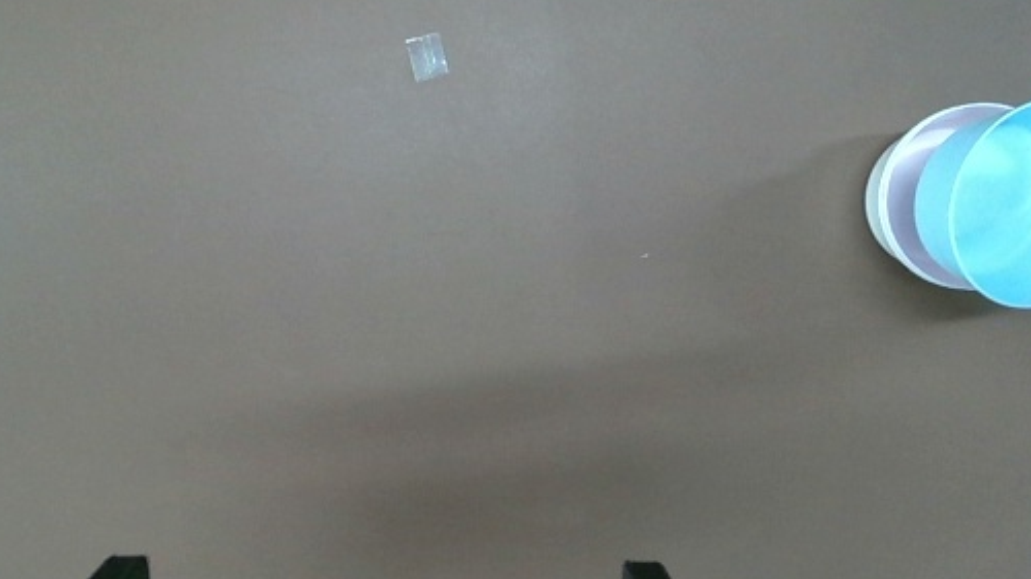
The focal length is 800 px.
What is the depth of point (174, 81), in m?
0.557
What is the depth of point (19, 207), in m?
0.570
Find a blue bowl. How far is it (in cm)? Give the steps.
Pixel: (1003, 192)
Edge pixels: (1004, 114), (1004, 303)
Apparent span = 303 - 114 = 189 px
Physical span ≈ 11.0 cm
Distance = focal length · physical span / apparent span = 800 · 11.0 / 189 = 46.6 cm
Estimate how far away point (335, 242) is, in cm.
56.0
